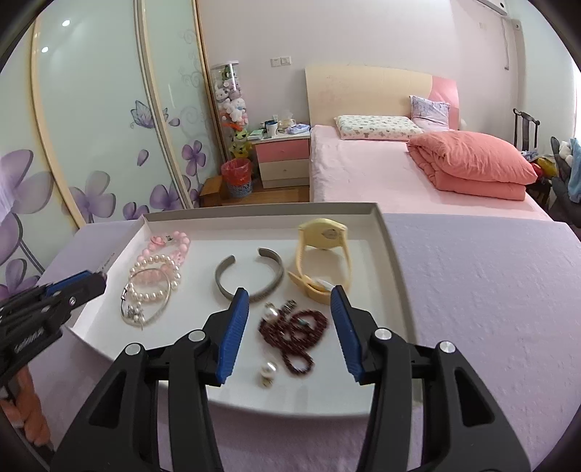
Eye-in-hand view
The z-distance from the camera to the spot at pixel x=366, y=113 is 1687 millimeters.
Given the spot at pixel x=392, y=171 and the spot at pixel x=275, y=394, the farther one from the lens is the spot at pixel x=392, y=171.
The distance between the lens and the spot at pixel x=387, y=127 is 1395 millimeters.
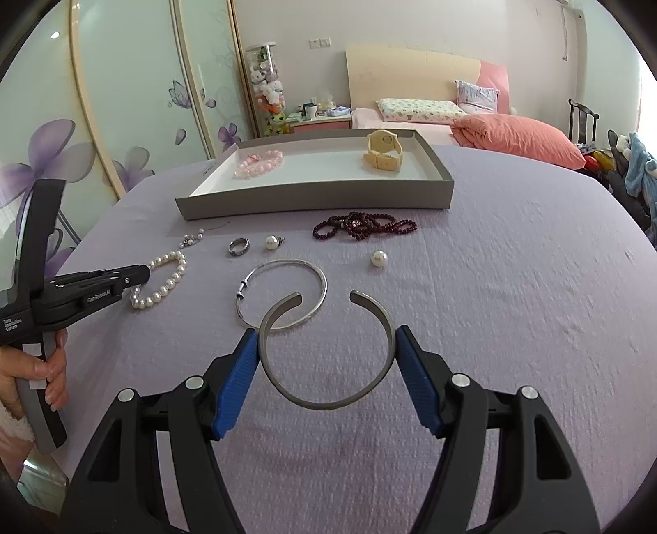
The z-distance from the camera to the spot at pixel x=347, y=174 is 323 millimeters.
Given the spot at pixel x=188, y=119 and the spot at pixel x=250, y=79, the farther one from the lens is the spot at pixel x=250, y=79.
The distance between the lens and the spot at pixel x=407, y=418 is 118 millimeters.
